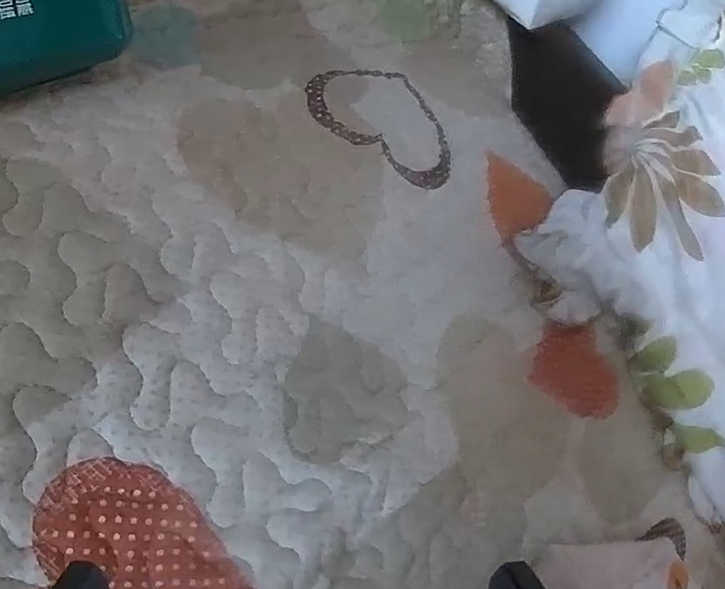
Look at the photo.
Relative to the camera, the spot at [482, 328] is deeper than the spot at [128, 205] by 102 mm.
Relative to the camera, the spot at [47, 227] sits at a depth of 191 mm.
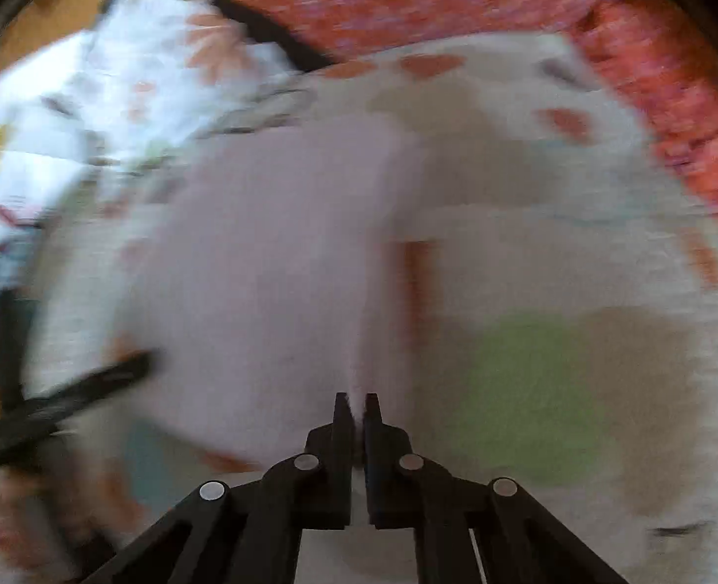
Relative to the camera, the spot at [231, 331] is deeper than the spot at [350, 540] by 83 mm.
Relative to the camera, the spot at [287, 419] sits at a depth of 159 mm.
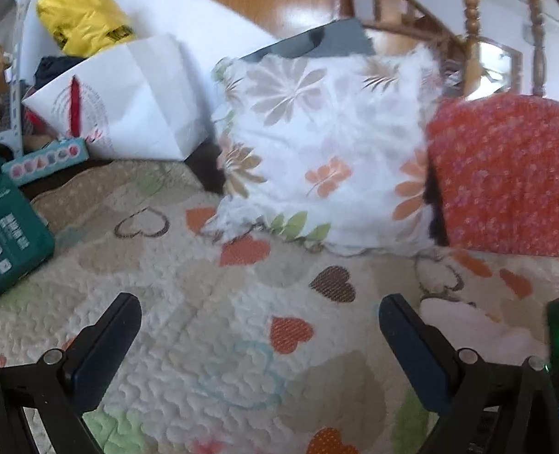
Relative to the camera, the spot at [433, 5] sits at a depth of 1247 mm.
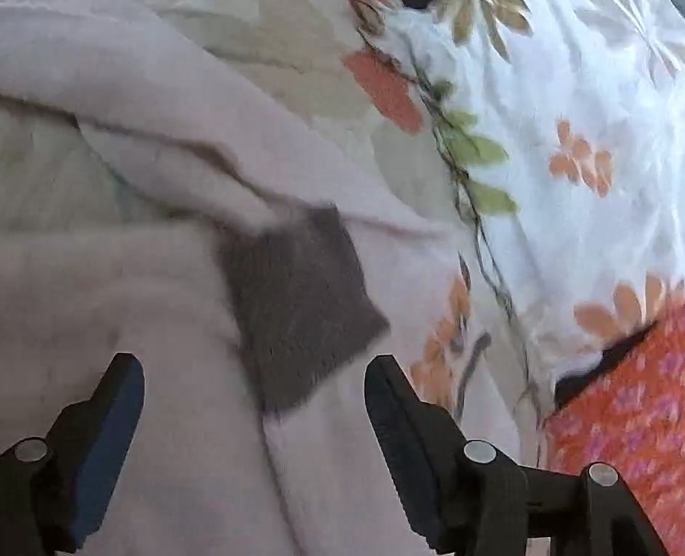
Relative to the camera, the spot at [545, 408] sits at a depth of 447 mm.
